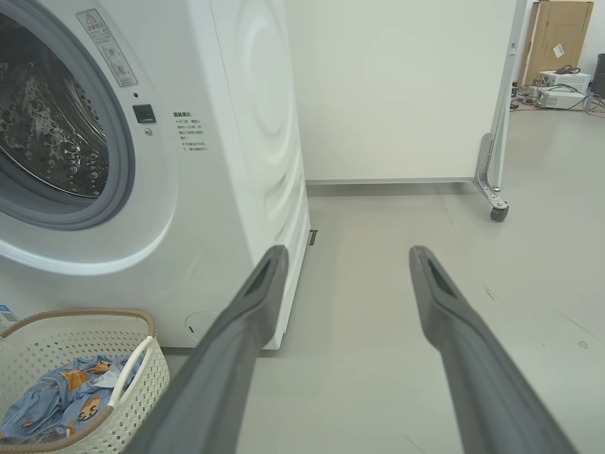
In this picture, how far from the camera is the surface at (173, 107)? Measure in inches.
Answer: 14.4 in
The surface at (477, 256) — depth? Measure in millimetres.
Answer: 766 mm
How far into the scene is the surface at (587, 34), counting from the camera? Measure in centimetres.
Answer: 222.5 cm
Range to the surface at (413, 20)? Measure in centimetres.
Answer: 81.8 cm
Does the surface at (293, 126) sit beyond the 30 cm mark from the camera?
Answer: Yes
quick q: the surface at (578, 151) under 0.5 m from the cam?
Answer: No
